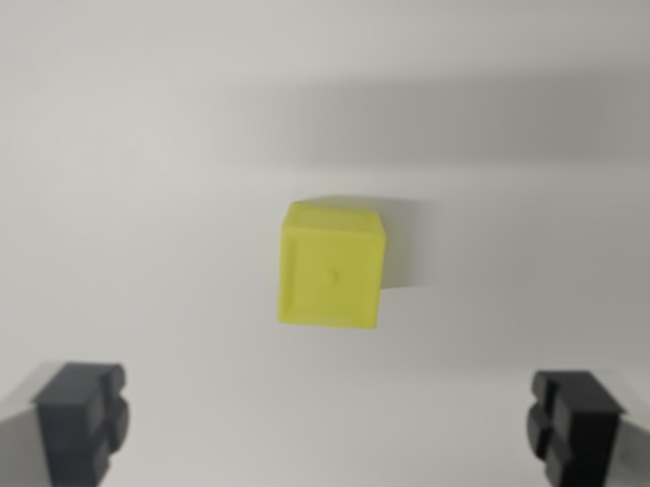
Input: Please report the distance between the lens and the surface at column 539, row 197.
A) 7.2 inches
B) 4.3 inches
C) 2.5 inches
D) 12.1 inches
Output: D
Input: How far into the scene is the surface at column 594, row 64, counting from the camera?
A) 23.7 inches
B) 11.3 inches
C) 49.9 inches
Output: B
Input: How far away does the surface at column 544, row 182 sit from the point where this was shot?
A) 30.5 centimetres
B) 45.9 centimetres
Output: A
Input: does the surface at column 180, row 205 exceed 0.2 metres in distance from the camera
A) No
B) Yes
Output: B
